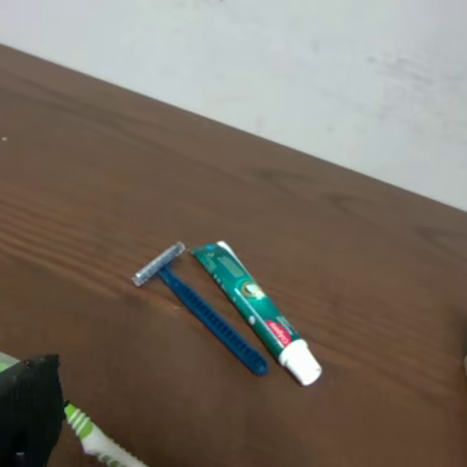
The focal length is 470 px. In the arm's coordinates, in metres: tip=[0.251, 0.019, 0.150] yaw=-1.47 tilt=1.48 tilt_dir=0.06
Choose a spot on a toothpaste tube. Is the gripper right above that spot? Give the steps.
Toothpaste tube: pixel (222, 264)
Spot straight below the gripper: below the image
Error right in the image ≈ 0.011 m
Error up in the image ≈ 0.222 m
Image right, in the arm's axes = (cos(yaw), sin(yaw)) = (cos(-1.47), sin(-1.47)) = (0.101, -0.995)
Image up, in the arm's axes = (-sin(yaw), cos(yaw)) = (0.995, 0.101)
Move = error right · image right + error up · image up = 0.011 · (0.101, -0.995) + 0.222 · (0.995, 0.101) = (0.222, 0.011) m
Goal = tip + move = (0.251, 0.019) + (0.222, 0.011) = (0.473, 0.030) m
Length of the move = √(0.222² + 0.011²) = 0.222 m
Lined up (within 0.02 m)? 0.222 ≥ 0.02, so no
